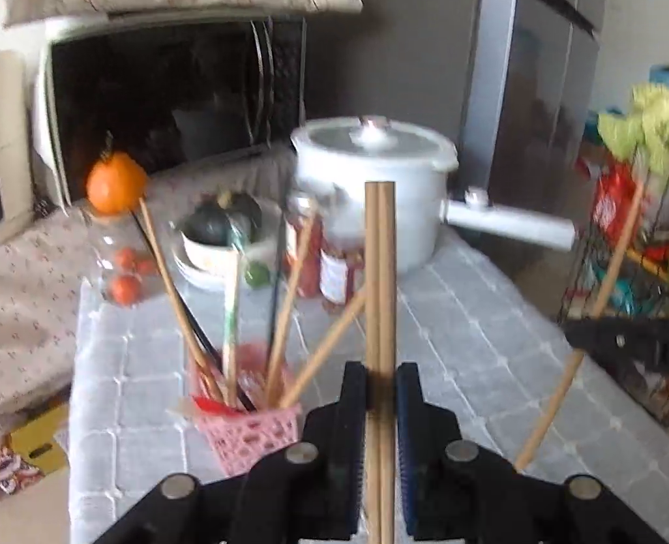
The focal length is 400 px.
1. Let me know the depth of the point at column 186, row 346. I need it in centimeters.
It's 43.9 cm away.
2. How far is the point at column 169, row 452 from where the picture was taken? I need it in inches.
12.7 in.
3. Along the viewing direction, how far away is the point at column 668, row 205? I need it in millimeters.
Approximately 376 mm.
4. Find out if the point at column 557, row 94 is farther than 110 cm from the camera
no
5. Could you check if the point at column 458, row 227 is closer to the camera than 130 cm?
yes
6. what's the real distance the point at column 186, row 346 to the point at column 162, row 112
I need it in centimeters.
34.6 cm
